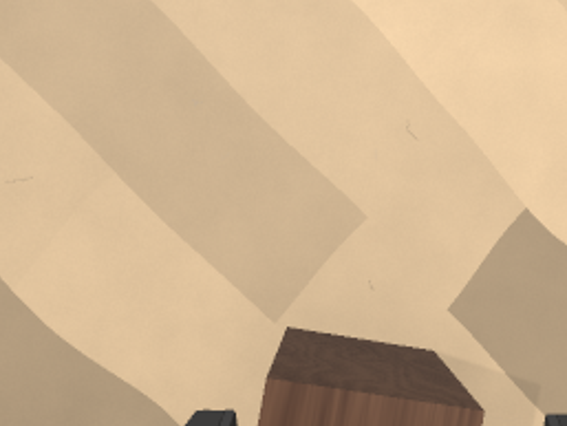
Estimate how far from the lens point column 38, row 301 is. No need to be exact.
about 18 cm
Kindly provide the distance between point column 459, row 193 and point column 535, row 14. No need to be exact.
about 6 cm
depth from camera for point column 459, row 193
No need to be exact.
about 17 cm
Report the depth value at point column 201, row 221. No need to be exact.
about 18 cm
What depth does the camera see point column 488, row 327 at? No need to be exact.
about 17 cm
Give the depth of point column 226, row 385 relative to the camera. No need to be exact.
about 18 cm
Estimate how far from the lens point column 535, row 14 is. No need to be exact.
about 17 cm
